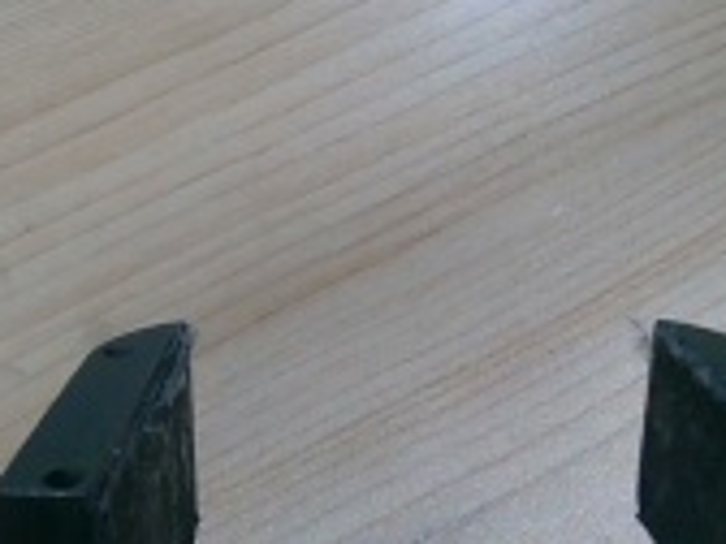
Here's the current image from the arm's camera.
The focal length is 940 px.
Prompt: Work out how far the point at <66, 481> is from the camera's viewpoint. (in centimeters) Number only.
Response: 7.2

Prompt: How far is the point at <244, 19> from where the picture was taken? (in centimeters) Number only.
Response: 21.5

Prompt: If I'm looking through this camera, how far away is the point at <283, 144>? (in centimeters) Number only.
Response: 19.0

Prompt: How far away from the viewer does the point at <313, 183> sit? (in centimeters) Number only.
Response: 18.3

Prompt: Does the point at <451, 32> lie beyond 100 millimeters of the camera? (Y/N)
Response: Y

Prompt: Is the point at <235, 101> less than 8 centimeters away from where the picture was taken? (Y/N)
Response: N

